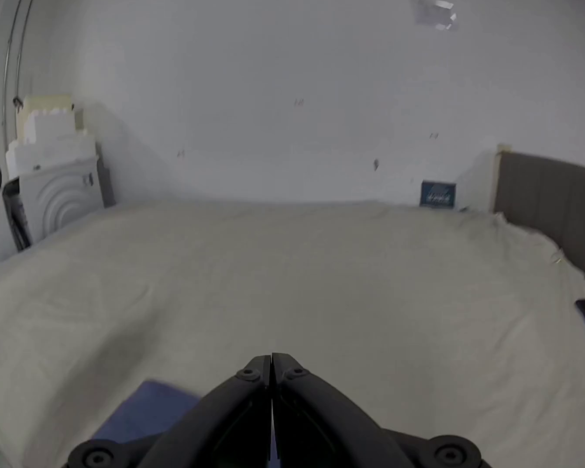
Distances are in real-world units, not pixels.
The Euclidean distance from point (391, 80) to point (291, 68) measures 0.445 m.
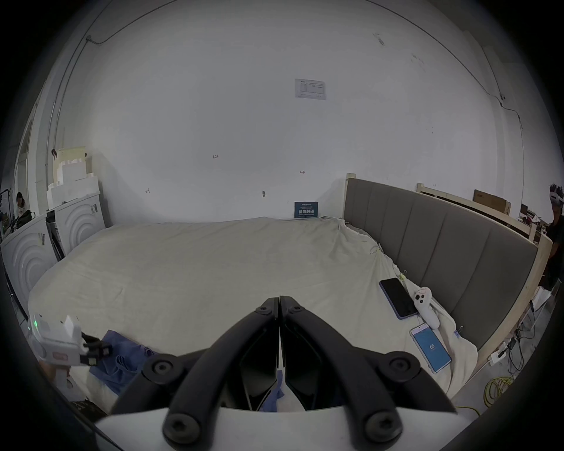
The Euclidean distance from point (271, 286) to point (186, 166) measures 1.061 m.
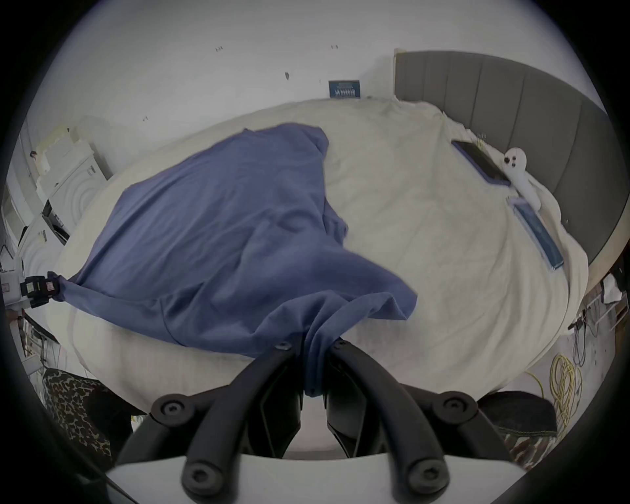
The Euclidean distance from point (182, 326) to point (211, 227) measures 0.126 m.
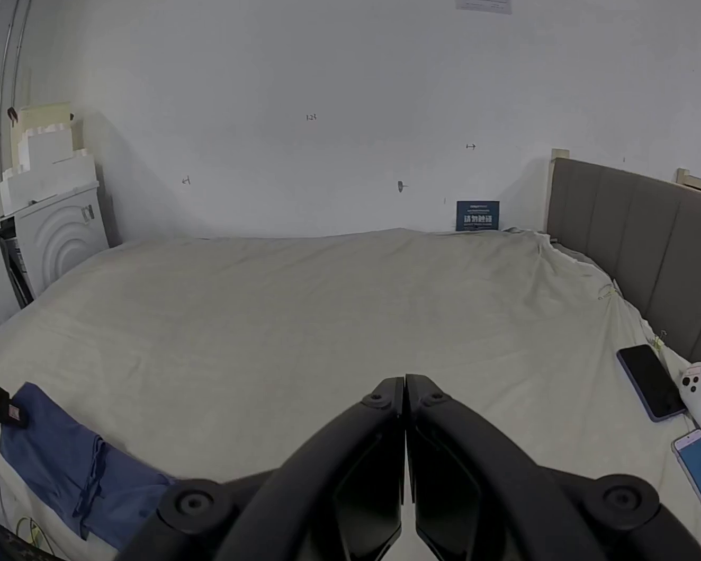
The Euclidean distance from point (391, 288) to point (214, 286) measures 0.497 m.
